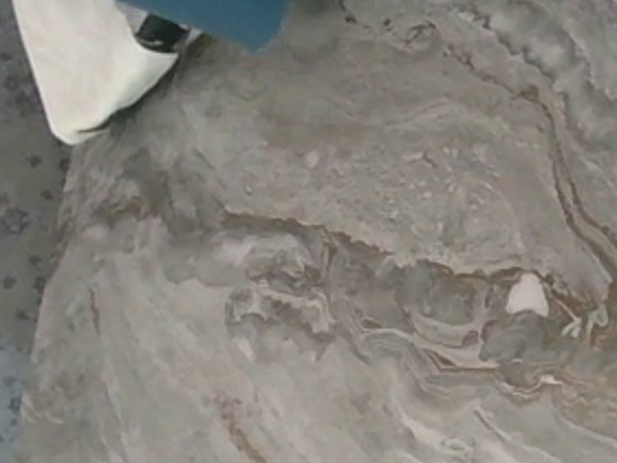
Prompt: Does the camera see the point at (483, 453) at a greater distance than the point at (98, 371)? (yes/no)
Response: no

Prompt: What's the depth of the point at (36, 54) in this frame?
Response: around 68 cm

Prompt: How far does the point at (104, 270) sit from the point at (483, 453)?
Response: around 40 cm

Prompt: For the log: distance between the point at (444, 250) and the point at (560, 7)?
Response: around 12 cm

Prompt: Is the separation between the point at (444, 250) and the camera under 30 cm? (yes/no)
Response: no

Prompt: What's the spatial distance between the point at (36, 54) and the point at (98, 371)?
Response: around 25 cm

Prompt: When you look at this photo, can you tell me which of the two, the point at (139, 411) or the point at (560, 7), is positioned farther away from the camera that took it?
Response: the point at (139, 411)

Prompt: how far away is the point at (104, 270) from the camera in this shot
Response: around 68 cm

